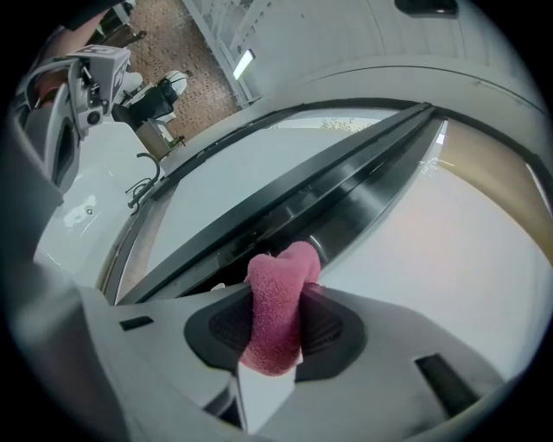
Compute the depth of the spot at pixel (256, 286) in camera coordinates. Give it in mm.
~88 millimeters.

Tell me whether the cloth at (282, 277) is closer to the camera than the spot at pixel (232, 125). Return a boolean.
True

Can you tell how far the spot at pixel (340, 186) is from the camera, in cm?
~20.3 centimeters.

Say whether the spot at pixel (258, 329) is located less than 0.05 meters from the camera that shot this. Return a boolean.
False

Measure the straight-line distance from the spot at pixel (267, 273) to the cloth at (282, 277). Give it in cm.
~1.1 centimeters.

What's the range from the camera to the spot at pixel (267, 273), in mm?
~89 millimeters.

